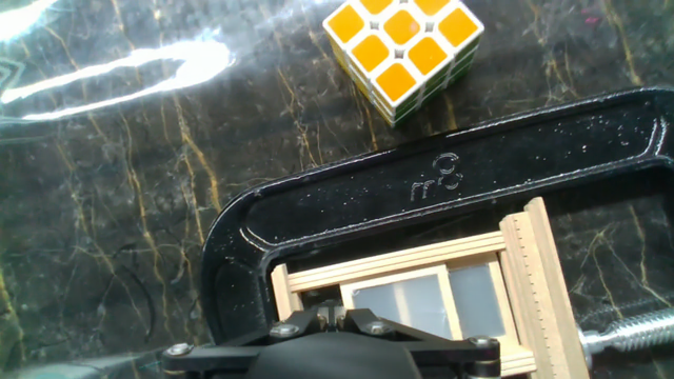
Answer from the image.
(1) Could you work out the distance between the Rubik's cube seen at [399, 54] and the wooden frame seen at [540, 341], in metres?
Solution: 0.150 metres.
